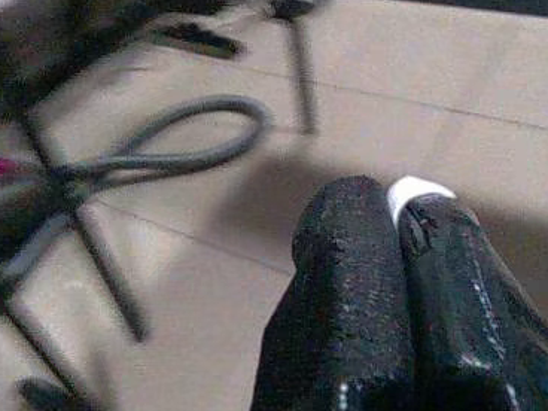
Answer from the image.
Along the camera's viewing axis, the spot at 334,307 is 6.3 centimeters out.
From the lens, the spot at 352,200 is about 8.3 centimeters away.
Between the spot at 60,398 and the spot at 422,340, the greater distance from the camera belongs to the spot at 60,398.
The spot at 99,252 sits 91.1 centimeters from the camera.
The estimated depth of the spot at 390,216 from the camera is 8.1 centimeters.
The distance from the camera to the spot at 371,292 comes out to 6.5 centimeters.
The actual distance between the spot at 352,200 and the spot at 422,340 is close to 2.5 centimeters.
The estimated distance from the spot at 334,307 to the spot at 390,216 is 2.2 centimeters.
